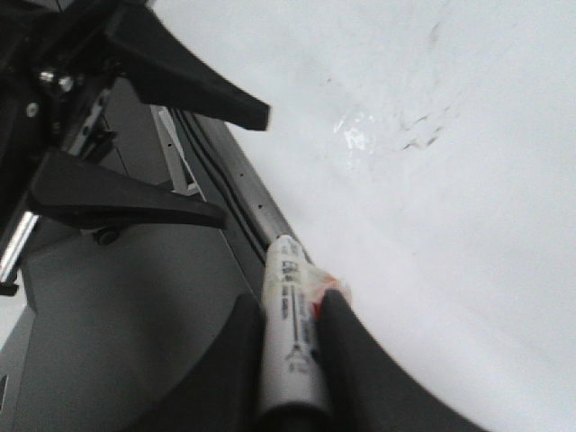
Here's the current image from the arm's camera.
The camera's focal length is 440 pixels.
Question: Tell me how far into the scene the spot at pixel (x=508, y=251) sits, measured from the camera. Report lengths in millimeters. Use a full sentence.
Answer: The depth of the spot at pixel (x=508, y=251) is 215 millimeters.

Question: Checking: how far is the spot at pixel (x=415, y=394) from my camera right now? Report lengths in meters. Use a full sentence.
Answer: The spot at pixel (x=415, y=394) has a depth from the camera of 0.070 meters.

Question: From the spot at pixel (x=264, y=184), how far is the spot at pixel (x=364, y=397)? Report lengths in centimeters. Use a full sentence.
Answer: The segment joining the spot at pixel (x=264, y=184) and the spot at pixel (x=364, y=397) has a length of 25.7 centimeters.

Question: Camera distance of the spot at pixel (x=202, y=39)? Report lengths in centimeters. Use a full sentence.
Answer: The distance from the camera to the spot at pixel (x=202, y=39) is 39.3 centimeters.

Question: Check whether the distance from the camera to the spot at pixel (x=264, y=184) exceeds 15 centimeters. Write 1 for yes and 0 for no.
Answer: 1

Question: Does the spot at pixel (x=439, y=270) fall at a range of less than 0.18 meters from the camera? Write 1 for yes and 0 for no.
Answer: 0

